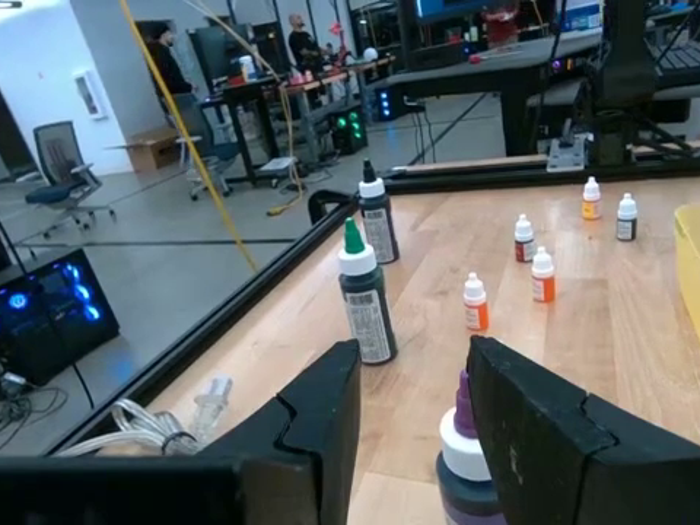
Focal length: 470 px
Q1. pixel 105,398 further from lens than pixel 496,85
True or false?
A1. false

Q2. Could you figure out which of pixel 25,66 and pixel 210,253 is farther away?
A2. pixel 25,66

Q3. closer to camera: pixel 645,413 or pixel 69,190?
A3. pixel 645,413

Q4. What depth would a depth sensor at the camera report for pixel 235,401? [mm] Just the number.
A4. 378

